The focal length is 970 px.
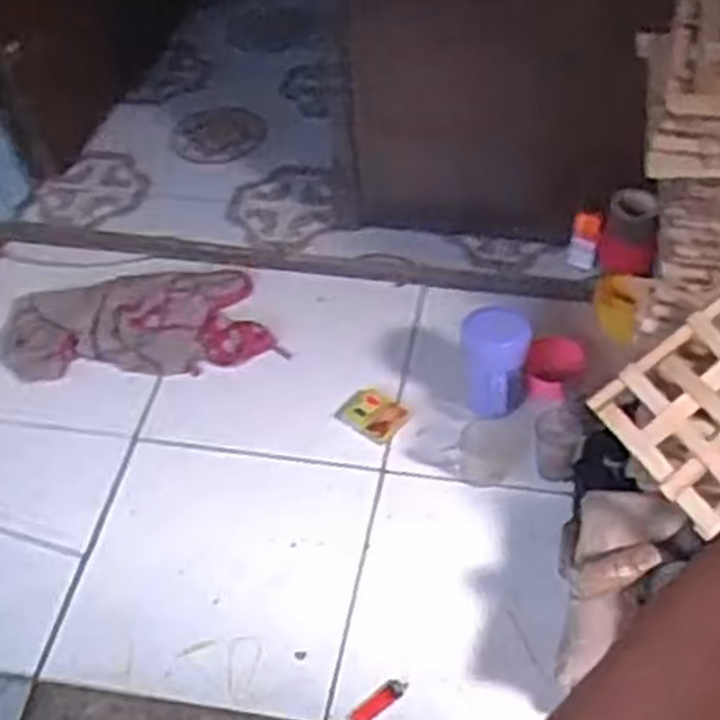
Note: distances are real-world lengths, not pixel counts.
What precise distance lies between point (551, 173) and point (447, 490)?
697 millimetres

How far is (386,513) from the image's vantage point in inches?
54.49

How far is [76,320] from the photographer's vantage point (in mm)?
1567

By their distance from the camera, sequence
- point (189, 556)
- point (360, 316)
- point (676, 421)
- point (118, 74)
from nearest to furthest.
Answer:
point (676, 421) → point (189, 556) → point (360, 316) → point (118, 74)

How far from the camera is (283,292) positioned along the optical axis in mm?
1630

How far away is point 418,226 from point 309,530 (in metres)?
0.60

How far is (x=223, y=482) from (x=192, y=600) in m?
0.18

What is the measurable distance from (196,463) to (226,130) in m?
0.68

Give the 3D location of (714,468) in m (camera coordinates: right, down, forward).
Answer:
(0.421, 0.128, 1.125)

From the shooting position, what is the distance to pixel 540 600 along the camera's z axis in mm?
1290

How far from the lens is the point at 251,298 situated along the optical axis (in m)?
1.62

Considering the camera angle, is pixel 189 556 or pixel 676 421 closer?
pixel 676 421

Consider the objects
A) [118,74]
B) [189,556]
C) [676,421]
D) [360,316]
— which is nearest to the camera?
[676,421]

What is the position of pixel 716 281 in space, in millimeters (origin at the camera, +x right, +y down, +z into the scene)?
(460, -101, 1238)

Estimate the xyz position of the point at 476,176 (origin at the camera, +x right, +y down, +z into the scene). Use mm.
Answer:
(208, -327, 1748)

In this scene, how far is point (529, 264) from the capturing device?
1.59 meters

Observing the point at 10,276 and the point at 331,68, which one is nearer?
the point at 10,276

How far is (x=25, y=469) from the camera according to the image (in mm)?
1467

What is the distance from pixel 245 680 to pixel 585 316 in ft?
2.45

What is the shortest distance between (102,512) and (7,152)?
639 millimetres

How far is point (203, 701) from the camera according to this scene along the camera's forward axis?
1249 mm

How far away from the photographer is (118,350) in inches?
61.19

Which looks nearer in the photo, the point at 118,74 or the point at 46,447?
the point at 46,447
